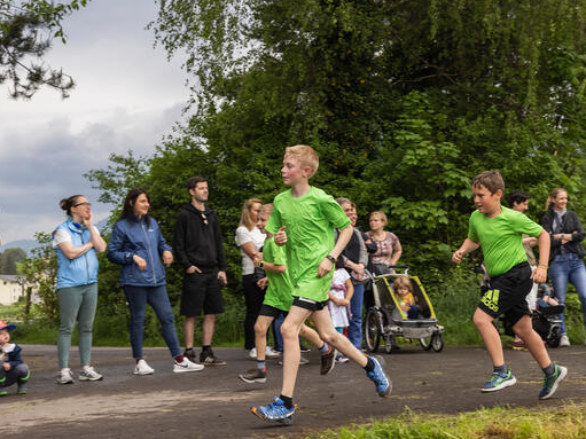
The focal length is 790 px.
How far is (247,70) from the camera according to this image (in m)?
19.0

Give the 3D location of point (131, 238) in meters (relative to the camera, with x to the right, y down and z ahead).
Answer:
(-2.01, 0.24, 9.87)

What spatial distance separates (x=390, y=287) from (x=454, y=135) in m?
6.63

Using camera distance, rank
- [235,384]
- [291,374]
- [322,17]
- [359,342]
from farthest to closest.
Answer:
[322,17]
[359,342]
[235,384]
[291,374]

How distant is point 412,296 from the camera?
39.4 ft

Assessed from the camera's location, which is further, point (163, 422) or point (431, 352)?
point (431, 352)

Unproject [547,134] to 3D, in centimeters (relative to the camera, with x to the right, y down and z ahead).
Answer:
(518, -173, 1617)

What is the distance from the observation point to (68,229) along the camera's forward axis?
9.34 meters

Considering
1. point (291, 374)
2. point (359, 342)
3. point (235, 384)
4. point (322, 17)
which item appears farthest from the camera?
point (322, 17)

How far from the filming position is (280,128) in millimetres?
19672

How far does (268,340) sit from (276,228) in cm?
809

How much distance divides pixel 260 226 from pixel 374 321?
2406 millimetres

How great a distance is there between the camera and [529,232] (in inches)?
275

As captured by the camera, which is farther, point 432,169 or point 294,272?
point 432,169

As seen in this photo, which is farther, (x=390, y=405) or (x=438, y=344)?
(x=438, y=344)

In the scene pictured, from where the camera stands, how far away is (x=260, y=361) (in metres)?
8.48

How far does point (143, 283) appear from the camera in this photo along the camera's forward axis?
9.86 m

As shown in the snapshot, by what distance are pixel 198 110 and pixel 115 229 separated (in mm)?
10887

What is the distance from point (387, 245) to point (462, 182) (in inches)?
198

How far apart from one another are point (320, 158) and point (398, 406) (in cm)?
1215

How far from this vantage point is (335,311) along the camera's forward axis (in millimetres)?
10377

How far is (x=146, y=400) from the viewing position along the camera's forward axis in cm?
769

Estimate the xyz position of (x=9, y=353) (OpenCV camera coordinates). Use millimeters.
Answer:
(-2999, 1421, 8390)
